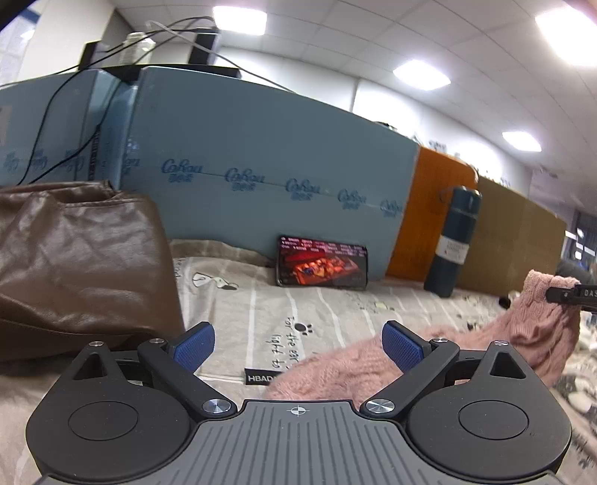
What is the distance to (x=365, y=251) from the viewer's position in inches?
17.67

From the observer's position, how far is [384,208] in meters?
0.450

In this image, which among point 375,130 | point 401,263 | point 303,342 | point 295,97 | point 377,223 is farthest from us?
point 401,263

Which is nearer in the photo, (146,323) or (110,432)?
(110,432)

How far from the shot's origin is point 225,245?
1.172 feet

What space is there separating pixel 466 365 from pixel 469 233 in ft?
1.544

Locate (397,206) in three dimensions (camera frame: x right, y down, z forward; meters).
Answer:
(0.169, -0.086, 0.459)

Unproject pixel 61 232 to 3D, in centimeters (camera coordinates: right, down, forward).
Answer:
(-20.3, -2.0, 17.2)

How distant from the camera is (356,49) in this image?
2.614 meters

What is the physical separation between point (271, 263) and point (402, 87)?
4.159 m

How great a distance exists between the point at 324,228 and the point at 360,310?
0.462 feet

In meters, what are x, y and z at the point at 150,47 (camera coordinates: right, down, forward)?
(-0.236, -0.331, 0.299)

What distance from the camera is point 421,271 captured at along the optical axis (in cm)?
54.3

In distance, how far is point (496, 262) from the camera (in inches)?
22.50

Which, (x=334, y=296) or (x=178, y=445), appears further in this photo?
(x=334, y=296)

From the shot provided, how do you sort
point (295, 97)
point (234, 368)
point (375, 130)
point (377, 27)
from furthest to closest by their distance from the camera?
point (377, 27), point (375, 130), point (295, 97), point (234, 368)

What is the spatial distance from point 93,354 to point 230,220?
29.8cm

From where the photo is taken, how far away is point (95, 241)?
7.49 inches

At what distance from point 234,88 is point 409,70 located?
355.9cm

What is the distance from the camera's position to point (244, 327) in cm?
24.9

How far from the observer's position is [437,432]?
47 mm

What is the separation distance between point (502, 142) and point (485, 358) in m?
5.514

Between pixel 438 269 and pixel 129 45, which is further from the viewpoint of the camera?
pixel 438 269
